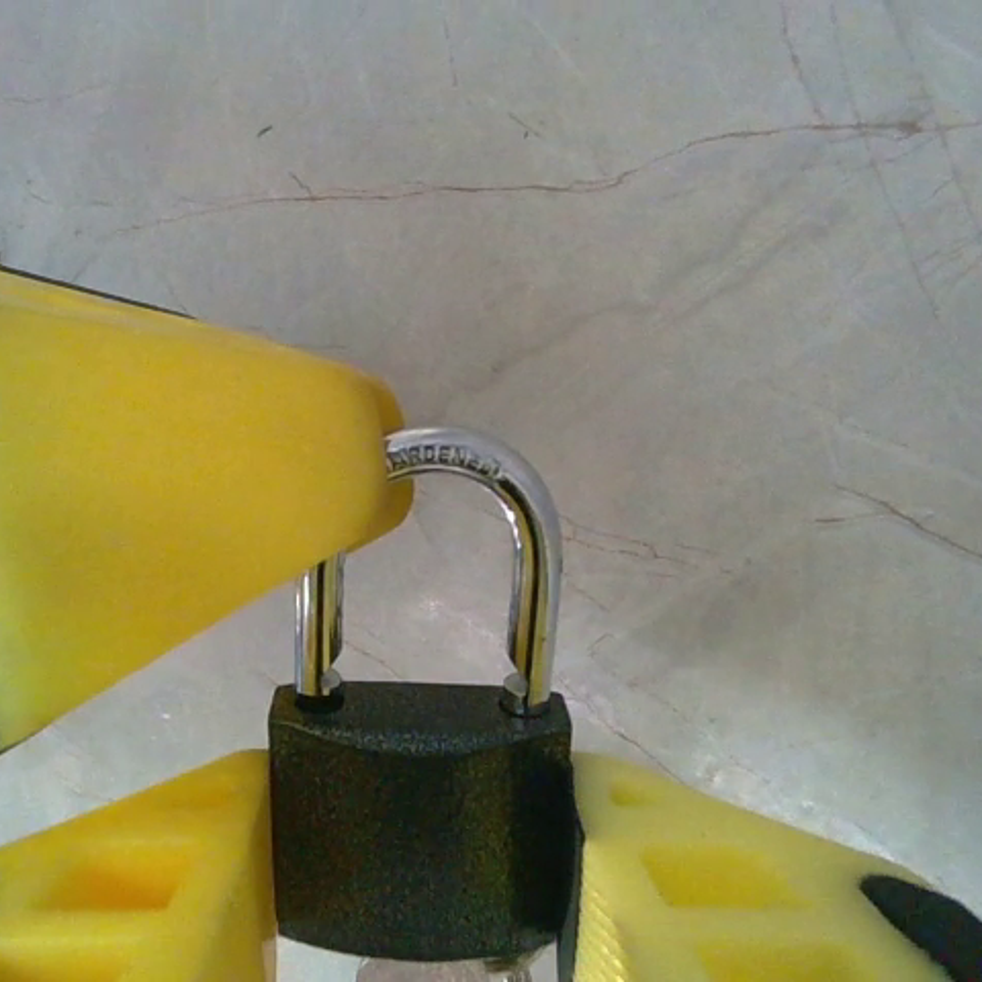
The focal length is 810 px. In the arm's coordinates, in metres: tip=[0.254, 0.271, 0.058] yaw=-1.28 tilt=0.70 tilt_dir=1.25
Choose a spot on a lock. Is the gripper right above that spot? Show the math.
Lock: pixel (422, 819)
Where the gripper would land: (414, 796)
Gap right in the image: about 0.009 m
Gap up in the image: about 0.005 m (measured parallel to the ground, though from here the point appears below the landing spot)
Image right, in the arm's axes = (cos(yaw), sin(yaw)) = (cos(-1.28), sin(-1.28)) = (0.287, -0.958)
Image up, in the arm's axes = (-sin(yaw), cos(yaw)) = (0.958, 0.287)
Move = gap right * image right + gap up * image up = 0.009 * (0.287, -0.958) + 0.005 * (0.958, 0.287) = (0.007, -0.007) m
Goal = tip + move = (0.254, 0.271) + (0.007, -0.007) = (0.261, 0.264) m
Length of the move = sqrt(0.007^2 + (-0.007)^2) = 0.010 m
Lined up (within 0.02 m)? 0.010 < 0.02, so yes
